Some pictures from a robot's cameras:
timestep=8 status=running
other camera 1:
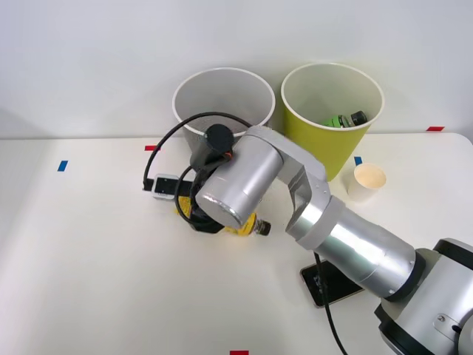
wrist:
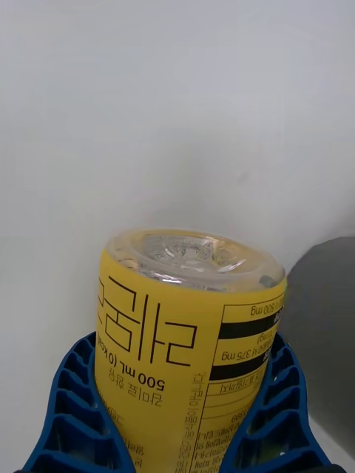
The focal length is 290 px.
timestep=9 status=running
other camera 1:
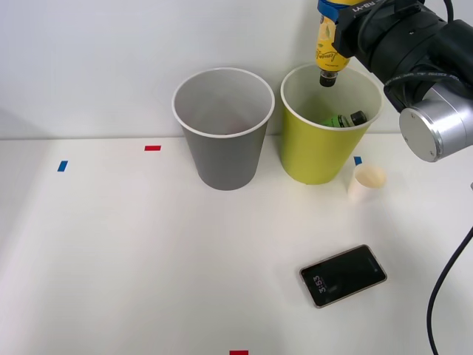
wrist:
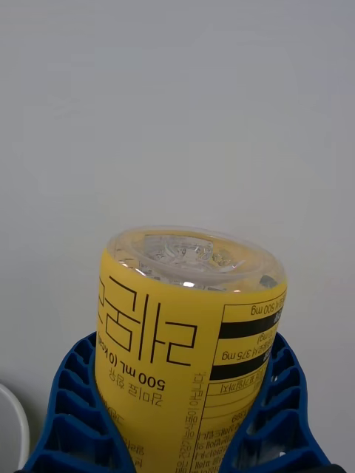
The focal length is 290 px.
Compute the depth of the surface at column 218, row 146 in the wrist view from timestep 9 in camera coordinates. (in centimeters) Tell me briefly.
It's 23 cm away.
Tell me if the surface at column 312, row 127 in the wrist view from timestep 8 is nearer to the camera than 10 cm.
Nope.
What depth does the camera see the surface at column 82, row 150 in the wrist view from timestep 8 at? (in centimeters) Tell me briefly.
Around 19 cm.
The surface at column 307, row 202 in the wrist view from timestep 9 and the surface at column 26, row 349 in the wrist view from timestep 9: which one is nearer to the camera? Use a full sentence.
It looks like the surface at column 307, row 202 in the wrist view from timestep 9 is nearer.
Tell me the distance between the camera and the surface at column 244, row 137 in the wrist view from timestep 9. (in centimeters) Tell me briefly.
I'd estimate 23 cm.
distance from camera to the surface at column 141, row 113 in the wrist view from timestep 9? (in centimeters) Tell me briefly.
It's roughly 24 cm from the lens.
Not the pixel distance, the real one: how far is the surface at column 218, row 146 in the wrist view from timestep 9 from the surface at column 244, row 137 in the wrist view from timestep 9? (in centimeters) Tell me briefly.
Best guess: 2 cm.
